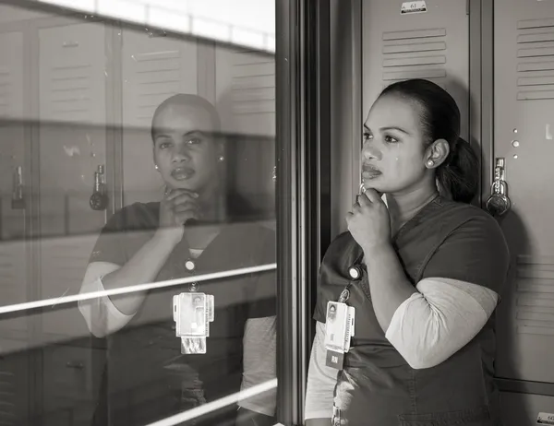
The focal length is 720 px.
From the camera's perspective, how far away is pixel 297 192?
215cm

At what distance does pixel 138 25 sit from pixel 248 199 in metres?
0.63

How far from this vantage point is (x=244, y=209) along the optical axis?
80.7 inches

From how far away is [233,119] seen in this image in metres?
2.02

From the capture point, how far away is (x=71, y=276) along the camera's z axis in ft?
4.88

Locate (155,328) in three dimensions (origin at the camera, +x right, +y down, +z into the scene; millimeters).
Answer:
(-294, 281, 1752)

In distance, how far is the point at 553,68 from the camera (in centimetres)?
204

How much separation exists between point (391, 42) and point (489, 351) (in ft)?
3.26

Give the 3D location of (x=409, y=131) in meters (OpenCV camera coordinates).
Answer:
(0.34, -0.21, 1.83)

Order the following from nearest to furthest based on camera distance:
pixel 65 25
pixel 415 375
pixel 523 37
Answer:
pixel 65 25 < pixel 415 375 < pixel 523 37

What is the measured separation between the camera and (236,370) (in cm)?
202

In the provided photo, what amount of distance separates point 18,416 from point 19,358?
13cm

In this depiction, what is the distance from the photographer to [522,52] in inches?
81.5

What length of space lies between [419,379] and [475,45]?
101 cm

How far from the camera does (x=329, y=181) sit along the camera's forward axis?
231cm

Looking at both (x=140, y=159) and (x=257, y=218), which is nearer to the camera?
(x=140, y=159)

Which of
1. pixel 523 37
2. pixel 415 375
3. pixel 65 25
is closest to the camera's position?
pixel 65 25

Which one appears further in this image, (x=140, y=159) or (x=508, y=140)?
(x=508, y=140)

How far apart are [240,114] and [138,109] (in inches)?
17.9

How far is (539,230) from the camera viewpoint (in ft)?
6.81

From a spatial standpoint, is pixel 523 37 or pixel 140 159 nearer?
pixel 140 159

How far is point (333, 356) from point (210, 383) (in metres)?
0.35

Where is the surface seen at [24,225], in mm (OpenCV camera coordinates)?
(-471, 23, 1351)
